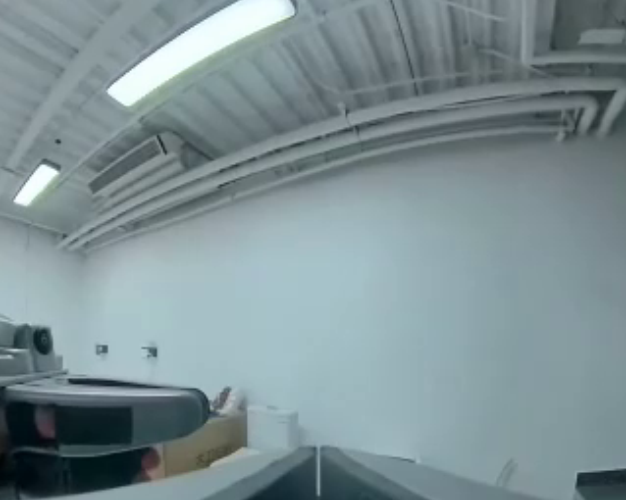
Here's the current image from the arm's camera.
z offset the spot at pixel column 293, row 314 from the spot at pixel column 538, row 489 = 1.04 m
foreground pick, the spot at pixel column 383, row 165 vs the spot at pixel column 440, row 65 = The spot at pixel column 440, row 65
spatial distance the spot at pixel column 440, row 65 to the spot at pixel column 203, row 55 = 1.38 m
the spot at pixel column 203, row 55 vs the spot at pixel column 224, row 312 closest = The spot at pixel column 203, row 55
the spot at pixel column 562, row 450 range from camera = 1.10 m
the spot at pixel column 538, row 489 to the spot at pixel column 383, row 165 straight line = 2.33 m
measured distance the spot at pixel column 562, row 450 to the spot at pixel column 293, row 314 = 1.94 m
